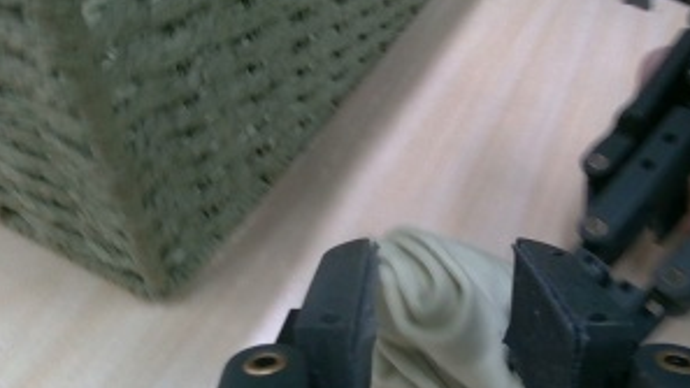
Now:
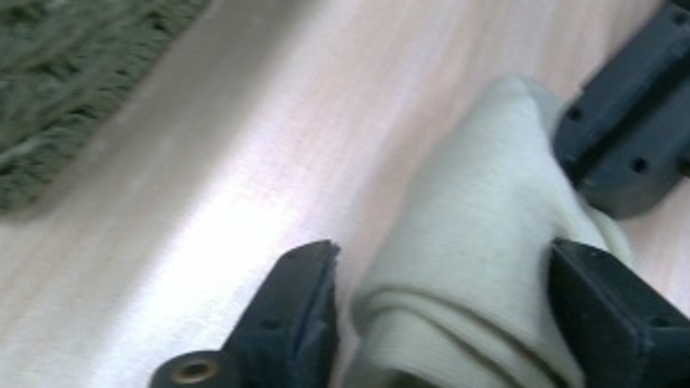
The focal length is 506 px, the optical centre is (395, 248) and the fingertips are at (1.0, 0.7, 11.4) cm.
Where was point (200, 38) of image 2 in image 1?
[288, 184]
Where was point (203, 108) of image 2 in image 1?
[287, 234]
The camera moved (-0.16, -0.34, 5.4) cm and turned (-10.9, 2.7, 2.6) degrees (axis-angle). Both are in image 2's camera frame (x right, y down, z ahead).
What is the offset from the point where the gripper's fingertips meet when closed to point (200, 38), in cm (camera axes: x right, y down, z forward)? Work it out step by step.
In image 1: (288, 184)
Lens distortion: small
Without the rotation = (288, 184) rotated by (10.9, -2.7, -2.6) degrees = (252, 87)
Disparity in x = 252 - 200 = 52 px
Pixels from centre = 252 - 395 = -143 px
Depth = (focal length * move right - pixels from centre * move ahead) / disparity = (506 * (-0.16) - (-143) * 5.4) / 52 = (-80.96 - (-772.2)) / 52 = 691.24 / 52 = 13.3 cm
Right of the camera = (x - centre x) * depth / focal length = (200 - 395) * 13.3 / 506 = -5.1 cm
Down from the camera = (y - centre y) * depth / focal length = (38 - 248) * 13.3 / 506 = -5.5 cm
Offset = (right, down, depth) - fingertips = (-5.1, -5.5, 13.3) - (1.0, 0.7, 11.4) = (-6.1, -6.2, 1.9) cm
Between the fingers? no
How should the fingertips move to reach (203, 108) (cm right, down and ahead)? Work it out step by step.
In image 1: (287, 234)
Lens distortion: small
Without the rotation = (287, 234) rotated by (10.9, -2.7, -2.6) degrees = (256, 141)
Disparity in x = 256 - 203 = 53 px
Pixels from centre = 256 - 395 = -139 px
Depth = (focal length * move right - pixels from centre * move ahead) / disparity = (506 * (-0.16) - (-139) * 5.4) / 53 = (-80.96 - (-750.6)) / 53 = 669.64 / 53 = 12.6 cm
Right of the camera = (x - centre x) * depth / focal length = (203 - 395) * 12.6 / 506 = -4.8 cm
Down from the camera = (y - centre y) * depth / focal length = (108 - 248) * 12.6 / 506 = -3.5 cm
Offset = (right, down, depth) - fingertips = (-4.8, -3.5, 12.6) - (1.0, 0.7, 11.4) = (-5.8, -4.2, 1.2) cm
Between the fingers? no
